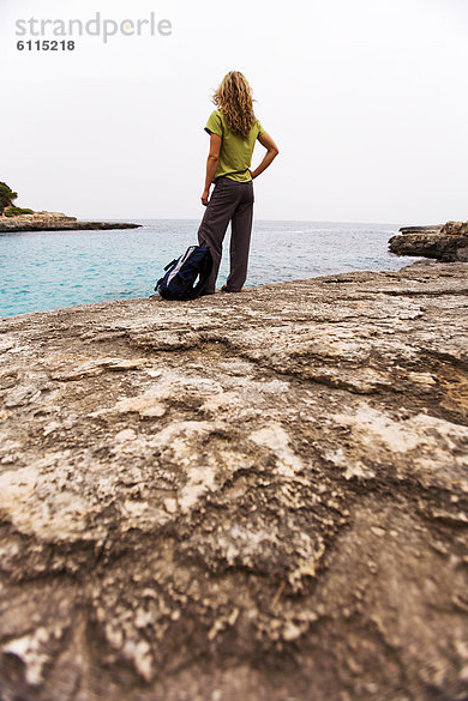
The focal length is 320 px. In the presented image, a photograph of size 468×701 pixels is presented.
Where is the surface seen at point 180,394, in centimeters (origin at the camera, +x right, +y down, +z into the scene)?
(-19, 16, 114)

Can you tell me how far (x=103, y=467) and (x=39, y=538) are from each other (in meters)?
0.19

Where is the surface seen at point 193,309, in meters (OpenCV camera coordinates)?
(-0.31, -0.32, 2.48)

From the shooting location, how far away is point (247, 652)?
488 mm

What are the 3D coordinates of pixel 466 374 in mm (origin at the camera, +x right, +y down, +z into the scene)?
(856, 87, 1159)

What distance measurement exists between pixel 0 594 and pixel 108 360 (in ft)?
3.34

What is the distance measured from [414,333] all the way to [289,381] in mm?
790

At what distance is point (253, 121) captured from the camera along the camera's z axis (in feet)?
10.3

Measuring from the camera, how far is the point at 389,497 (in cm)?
71

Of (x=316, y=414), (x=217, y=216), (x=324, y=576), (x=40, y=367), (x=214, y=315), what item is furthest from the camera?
(x=217, y=216)

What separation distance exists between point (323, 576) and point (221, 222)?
3.24 metres

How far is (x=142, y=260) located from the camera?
10712 mm

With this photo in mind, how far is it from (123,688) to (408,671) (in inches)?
16.1

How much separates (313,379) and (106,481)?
79cm

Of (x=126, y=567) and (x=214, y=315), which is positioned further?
(x=214, y=315)

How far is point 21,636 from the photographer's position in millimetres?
507

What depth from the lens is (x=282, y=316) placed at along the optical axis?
210 centimetres

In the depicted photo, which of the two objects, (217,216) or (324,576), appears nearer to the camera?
(324,576)

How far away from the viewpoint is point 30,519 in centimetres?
68

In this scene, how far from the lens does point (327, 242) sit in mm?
22608

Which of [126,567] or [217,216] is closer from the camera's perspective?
[126,567]

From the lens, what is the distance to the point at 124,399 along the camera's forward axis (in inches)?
44.5

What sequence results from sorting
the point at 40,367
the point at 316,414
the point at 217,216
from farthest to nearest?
the point at 217,216 → the point at 40,367 → the point at 316,414
